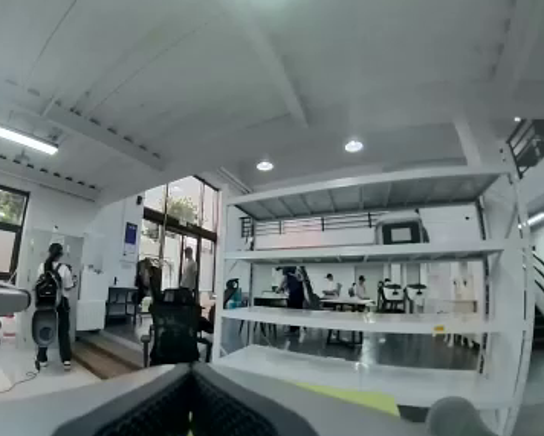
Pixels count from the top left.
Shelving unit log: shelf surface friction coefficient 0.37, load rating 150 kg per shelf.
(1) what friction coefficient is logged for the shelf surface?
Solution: The logged friction coefficient for the shelf surface is 0.37.
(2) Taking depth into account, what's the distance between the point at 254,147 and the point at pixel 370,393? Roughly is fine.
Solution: 2.4 metres
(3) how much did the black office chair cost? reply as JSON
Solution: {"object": "black office chair", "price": null, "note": "can't tell the price from a photo"}
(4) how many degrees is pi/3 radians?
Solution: 60 degrees
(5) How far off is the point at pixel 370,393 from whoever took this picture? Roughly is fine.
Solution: 0.9 metres
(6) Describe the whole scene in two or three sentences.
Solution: This is a bright indoor workspace with a high white ceiling and a mostly empty metal shelving unit in the foreground. A black office chair sits to the left of the shelves, and a person with a dark backpack stands farther left. Several other people are in the background, some near tables.
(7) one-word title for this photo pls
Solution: Workshop
